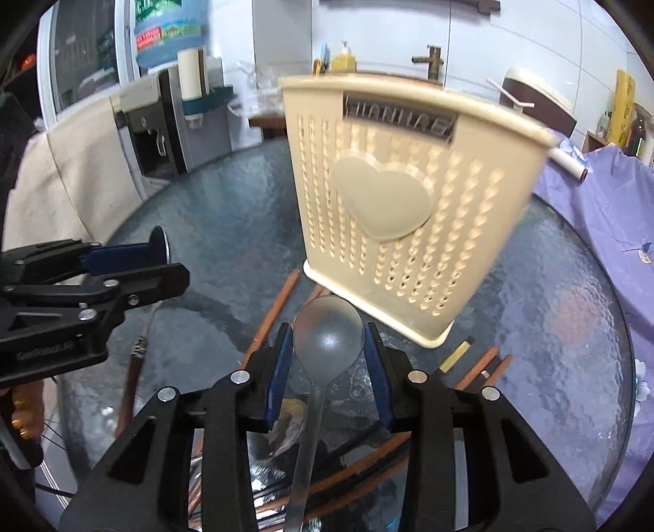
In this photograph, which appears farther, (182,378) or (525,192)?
(182,378)

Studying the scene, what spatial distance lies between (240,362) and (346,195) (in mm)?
133

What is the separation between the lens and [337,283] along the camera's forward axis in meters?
0.202

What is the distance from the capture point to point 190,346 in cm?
17.1

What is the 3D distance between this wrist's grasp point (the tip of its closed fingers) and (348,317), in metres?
0.013

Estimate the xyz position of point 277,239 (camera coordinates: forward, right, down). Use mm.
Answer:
(259, -51, -26)

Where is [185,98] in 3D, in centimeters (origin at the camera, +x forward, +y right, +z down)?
(55.7, -43.3, -50.8)

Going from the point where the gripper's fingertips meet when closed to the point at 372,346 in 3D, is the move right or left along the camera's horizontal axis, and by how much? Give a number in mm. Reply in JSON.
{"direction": "right", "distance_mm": 18}

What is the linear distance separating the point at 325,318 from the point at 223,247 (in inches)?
6.68

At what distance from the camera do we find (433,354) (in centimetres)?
16.5

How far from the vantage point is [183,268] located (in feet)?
0.388

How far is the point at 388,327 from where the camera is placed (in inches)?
7.21

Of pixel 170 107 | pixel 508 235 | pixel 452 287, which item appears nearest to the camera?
pixel 508 235

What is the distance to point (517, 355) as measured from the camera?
0.156 meters

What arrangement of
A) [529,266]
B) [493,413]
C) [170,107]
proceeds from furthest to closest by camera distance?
[170,107]
[529,266]
[493,413]

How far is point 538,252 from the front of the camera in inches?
9.63

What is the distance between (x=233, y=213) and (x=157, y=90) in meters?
0.631

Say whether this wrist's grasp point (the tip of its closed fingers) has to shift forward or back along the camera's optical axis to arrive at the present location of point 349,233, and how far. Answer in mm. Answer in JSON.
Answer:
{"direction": "forward", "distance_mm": 28}

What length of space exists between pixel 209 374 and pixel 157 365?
50 mm

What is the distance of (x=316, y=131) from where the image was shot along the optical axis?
0.121 m

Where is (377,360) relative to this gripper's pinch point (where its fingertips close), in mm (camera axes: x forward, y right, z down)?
(-37, 19, 1)

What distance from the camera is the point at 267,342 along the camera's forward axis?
6.91 inches

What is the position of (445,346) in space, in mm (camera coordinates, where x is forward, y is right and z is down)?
(169, 90, 63)

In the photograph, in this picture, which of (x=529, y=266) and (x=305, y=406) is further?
(x=529, y=266)

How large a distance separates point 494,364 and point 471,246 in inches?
4.34

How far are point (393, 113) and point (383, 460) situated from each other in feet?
0.588
